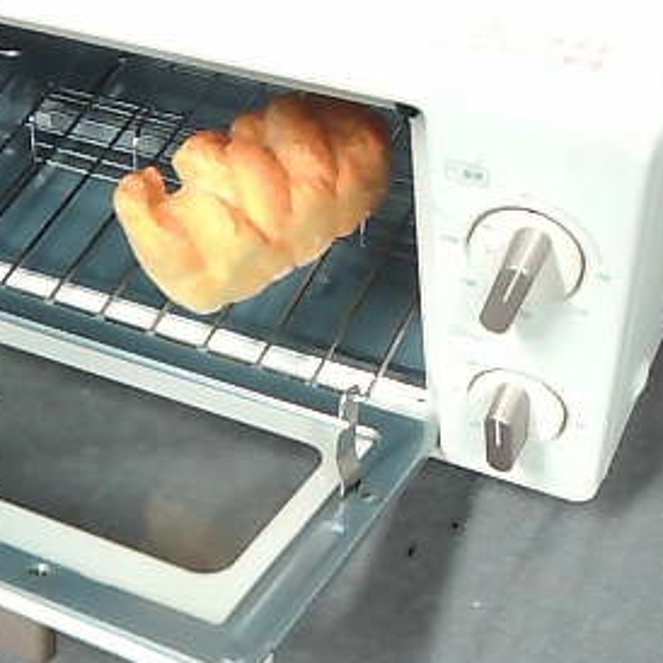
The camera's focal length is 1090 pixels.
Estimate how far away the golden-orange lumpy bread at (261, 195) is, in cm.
38.0
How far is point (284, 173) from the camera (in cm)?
38.5
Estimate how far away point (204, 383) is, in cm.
47.7
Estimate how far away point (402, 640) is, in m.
0.436
